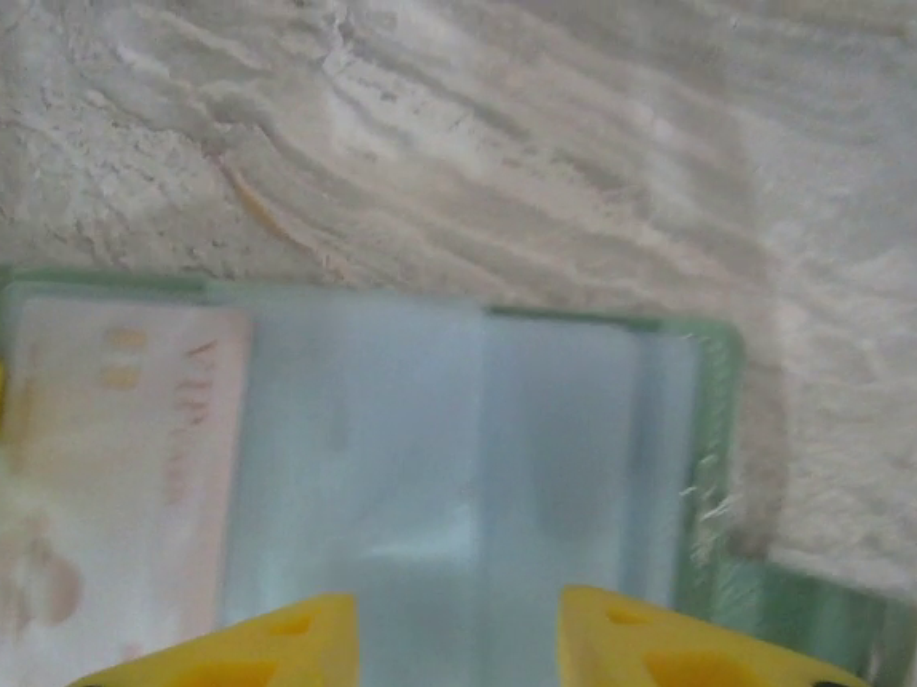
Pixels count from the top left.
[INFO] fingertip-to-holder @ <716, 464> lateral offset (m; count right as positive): 0.047
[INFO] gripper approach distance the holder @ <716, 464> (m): 0.026
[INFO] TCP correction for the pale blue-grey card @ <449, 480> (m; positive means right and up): -0.001, 0.006
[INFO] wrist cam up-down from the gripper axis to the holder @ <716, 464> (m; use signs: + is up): 0.011
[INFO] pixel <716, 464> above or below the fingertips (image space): above
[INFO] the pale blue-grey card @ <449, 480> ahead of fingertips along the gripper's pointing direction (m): 0.028
